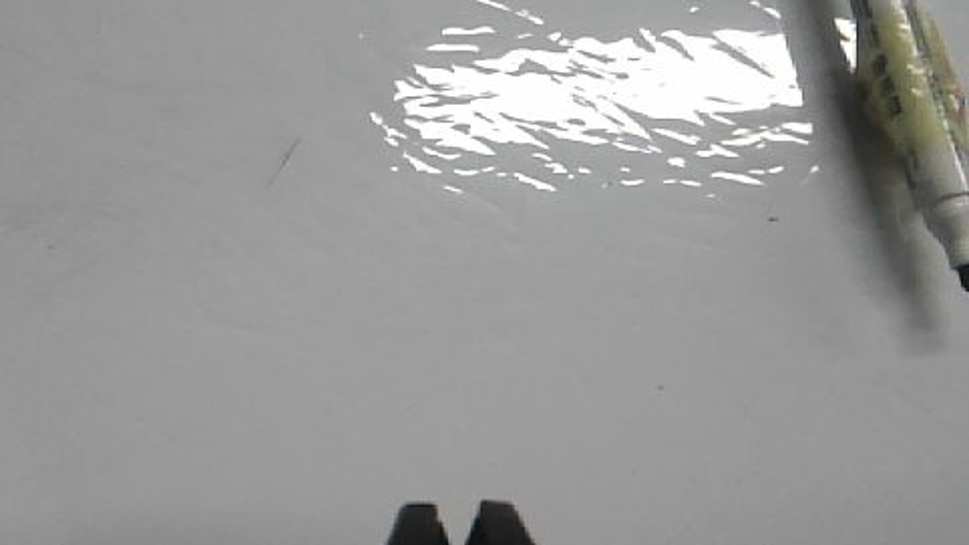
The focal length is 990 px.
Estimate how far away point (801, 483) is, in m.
0.272
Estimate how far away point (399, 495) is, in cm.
26.5
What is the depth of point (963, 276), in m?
0.272
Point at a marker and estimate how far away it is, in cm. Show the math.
Position in the image: (907, 81)
Edge pixels: (866, 97), (950, 64)
Size in pixels = √((950 − 866)² + (97 − 64)²) = 90 px
True size ≈ 2.5 cm
Distance = focal length × true size ÷ size in pixels = 990 × 2.5 ÷ 90 = 27.5 cm
